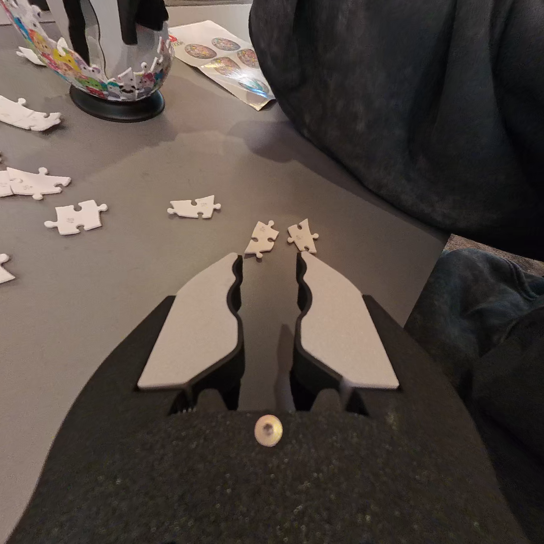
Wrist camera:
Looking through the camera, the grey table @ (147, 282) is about 0.173m away.
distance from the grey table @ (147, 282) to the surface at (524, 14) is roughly 0.332m
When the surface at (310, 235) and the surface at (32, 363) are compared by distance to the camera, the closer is the surface at (32, 363).
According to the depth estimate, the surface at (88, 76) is 0.194m from the camera.
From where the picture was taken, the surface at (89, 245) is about 0.175m away.
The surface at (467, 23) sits 0.175m from the camera.
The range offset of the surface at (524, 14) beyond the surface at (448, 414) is 0.106m.
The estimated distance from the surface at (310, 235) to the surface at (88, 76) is 0.237m.
